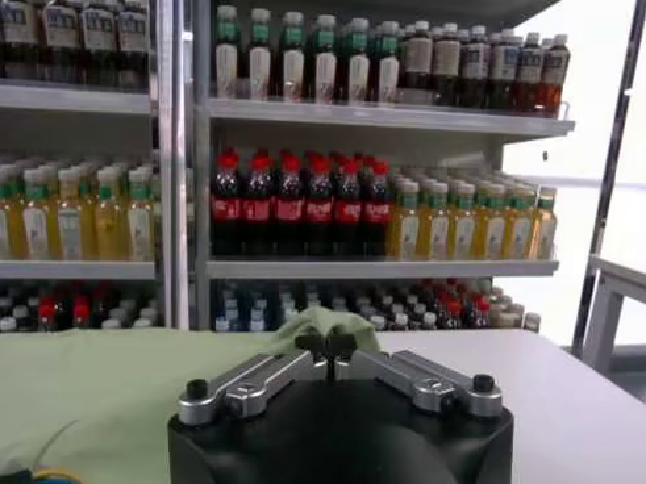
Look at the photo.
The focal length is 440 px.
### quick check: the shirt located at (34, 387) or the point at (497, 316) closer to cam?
shirt located at (34, 387)

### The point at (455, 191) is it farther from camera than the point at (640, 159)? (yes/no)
No.

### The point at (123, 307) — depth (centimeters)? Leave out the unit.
108.9

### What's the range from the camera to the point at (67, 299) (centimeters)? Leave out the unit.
104.8

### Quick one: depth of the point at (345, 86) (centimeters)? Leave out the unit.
101.8

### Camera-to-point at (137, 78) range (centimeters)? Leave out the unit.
94.0

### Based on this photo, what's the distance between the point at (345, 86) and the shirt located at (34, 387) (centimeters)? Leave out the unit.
87.1

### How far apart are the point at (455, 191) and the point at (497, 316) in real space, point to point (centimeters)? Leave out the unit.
34.5

